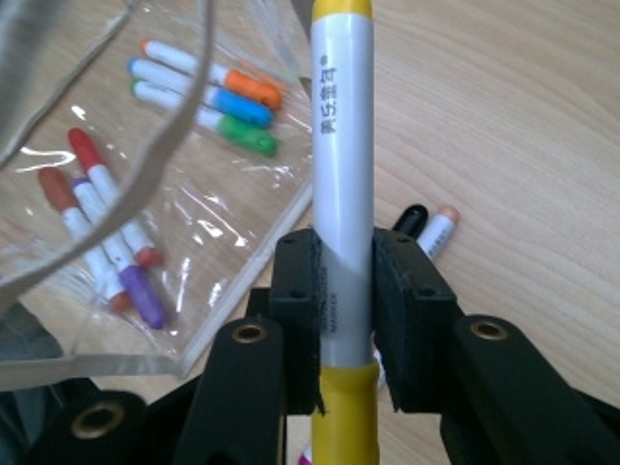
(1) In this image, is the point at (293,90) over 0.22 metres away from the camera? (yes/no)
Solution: yes
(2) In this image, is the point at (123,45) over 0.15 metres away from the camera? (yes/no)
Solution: yes
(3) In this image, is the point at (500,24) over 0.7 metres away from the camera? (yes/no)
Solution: no
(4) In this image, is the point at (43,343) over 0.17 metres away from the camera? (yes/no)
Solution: yes
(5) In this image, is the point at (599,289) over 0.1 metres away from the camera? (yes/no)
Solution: yes
